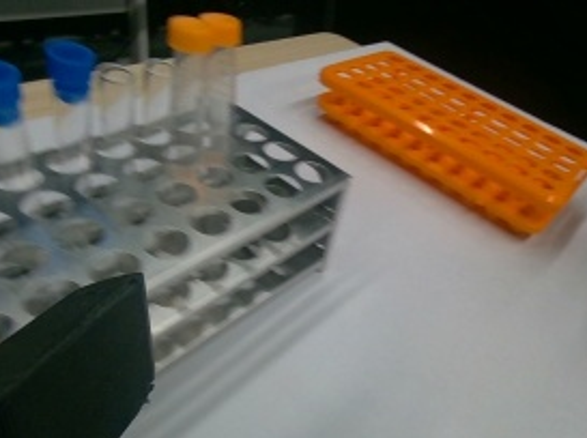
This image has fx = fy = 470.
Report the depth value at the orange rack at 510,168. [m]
0.37 meters.

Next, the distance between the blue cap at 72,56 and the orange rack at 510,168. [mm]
309 millimeters.

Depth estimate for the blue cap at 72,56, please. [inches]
7 inches.

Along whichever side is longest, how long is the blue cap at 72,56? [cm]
2 centimeters.

